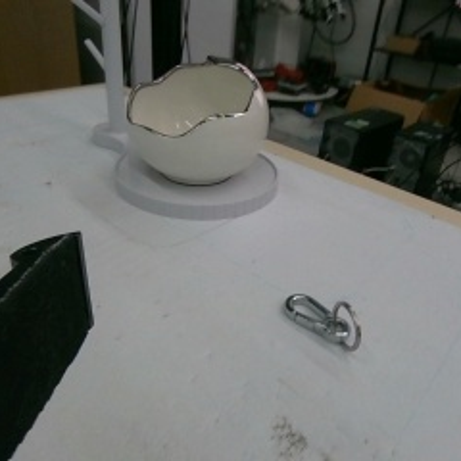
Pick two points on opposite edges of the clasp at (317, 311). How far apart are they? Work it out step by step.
Real size ≈ 5.1 cm
Edge pixels: (290, 296), (359, 334)
Size in the image = √((359 - 290)² + (334 - 296)²) = 79 px
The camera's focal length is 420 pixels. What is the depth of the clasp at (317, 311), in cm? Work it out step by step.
Depth = focal length × real size / size in the image = 420 × 5.1 / 79 = 27.1 cm
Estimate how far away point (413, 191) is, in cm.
174.4
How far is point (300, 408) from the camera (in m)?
0.22
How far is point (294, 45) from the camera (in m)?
3.15
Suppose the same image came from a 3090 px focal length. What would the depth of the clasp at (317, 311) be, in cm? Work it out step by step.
Depth = focal length × real size / size in the image = 3090 × 5.1 / 79 = 199.5 cm
